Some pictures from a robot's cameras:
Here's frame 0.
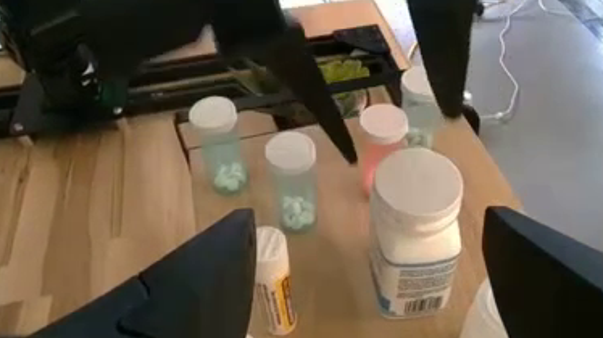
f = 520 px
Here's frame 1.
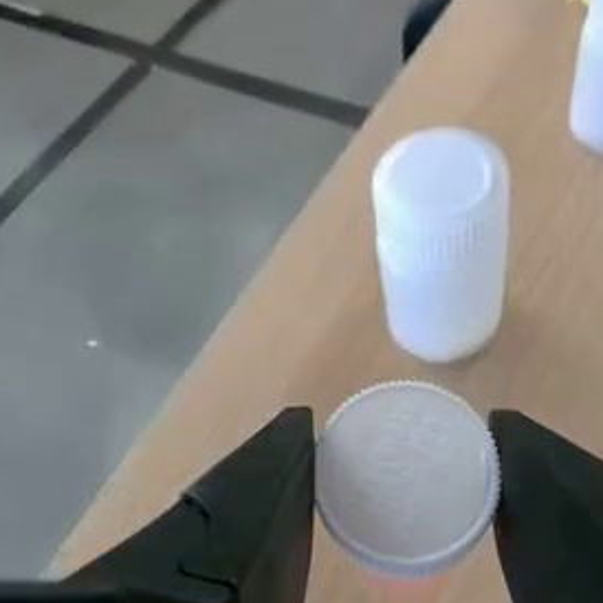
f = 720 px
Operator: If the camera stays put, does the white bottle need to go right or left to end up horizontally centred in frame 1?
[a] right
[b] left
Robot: b
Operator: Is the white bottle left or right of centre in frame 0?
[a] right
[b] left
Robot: a
